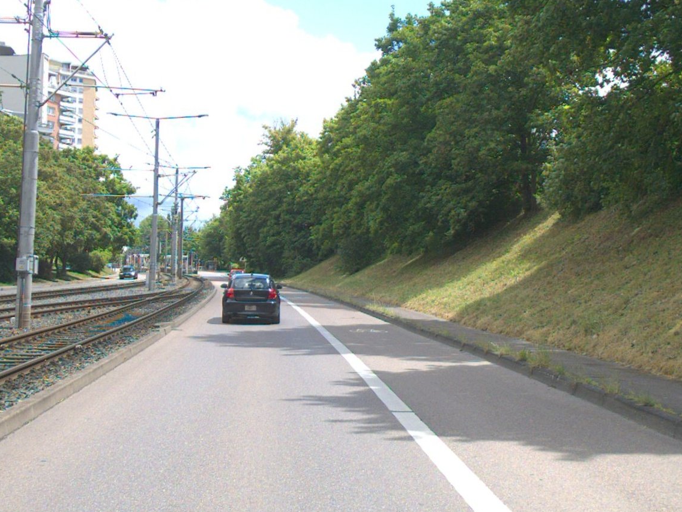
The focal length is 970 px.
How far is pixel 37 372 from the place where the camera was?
1430 cm

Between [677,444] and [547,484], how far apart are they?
2.31 metres

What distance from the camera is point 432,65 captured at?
2055 inches

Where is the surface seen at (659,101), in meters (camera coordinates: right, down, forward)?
(8.78, -4.04, 27.16)

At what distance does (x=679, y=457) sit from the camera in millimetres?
8293

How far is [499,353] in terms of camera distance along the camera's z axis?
1660 centimetres

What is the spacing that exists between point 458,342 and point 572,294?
3.68m

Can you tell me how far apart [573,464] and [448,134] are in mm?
37267

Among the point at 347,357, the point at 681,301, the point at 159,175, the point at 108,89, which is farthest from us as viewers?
the point at 159,175

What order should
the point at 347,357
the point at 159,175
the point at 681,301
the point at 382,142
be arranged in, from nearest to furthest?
the point at 681,301 < the point at 347,357 < the point at 382,142 < the point at 159,175

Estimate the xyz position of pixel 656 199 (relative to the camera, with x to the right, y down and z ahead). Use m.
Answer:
(9.30, -1.58, 29.00)

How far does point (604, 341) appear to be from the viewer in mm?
16594

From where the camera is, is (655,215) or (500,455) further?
(655,215)

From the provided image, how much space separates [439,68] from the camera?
5190cm

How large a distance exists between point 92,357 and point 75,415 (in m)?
6.26

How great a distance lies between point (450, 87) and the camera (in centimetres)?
5146

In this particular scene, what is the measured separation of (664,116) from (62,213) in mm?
59468

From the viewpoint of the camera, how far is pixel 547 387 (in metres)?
13.2

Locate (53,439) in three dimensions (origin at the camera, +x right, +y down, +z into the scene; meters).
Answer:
(-2.59, 1.57, 8.63)

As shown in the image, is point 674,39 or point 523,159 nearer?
point 674,39

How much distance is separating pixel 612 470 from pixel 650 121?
1826 centimetres

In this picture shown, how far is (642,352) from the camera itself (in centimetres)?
1474

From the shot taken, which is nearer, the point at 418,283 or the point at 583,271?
the point at 583,271
